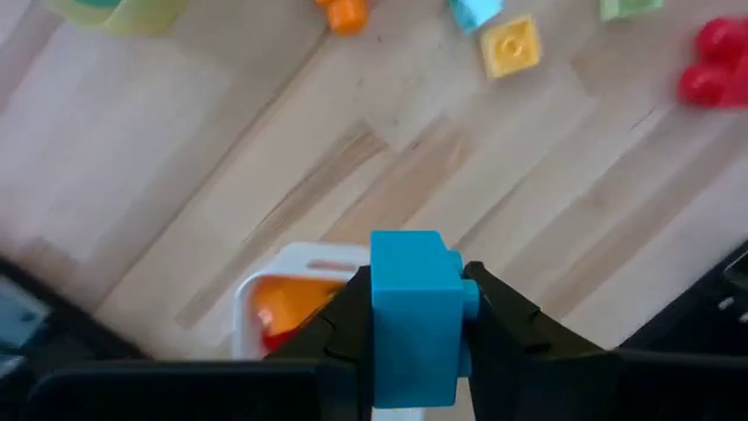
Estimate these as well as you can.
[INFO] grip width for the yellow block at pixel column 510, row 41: 39 mm.
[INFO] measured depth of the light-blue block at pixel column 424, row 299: 78 mm.
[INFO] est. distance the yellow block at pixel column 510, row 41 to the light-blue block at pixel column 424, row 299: 244 mm.
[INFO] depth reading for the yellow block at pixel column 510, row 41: 262 mm.
